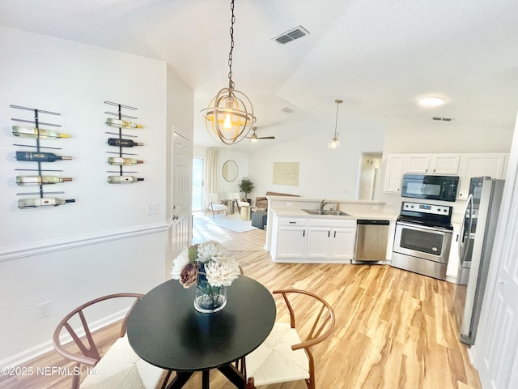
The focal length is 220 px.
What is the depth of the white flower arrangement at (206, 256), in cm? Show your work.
Opposite edges: (171, 274), (242, 272)
Physical size ≈ 36.5 cm
Size in pixels = √((242 − 171)² + (274 − 272)²) = 71 px
Depth = focal length × physical size / size in pixels = 220 × 36.5 / 71 = 113.1 cm
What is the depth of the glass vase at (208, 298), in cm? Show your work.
Opposite edges: (193, 300), (226, 300)
Physical size ≈ 18.5 cm
Size in pixels = 226 − 193 = 33 px
Depth = focal length × physical size / size in pixels = 220 × 18.5 / 33 = 123.3 cm
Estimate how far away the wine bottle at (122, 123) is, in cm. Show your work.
Opposite edges: (105, 121), (143, 126)
Physical size ≈ 33.9 cm
Size in pixels = √((143 − 105)² + (126 − 121)²) = 38 px
Depth = focal length × physical size / size in pixels = 220 × 33.9 / 38 = 196.3 cm
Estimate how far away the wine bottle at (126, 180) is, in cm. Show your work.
Opposite edges: (107, 179), (144, 179)
Physical size ≈ 34.4 cm
Size in pixels = 144 − 107 = 37 px
Depth = focal length × physical size / size in pixels = 220 × 34.4 / 37 = 204.5 cm
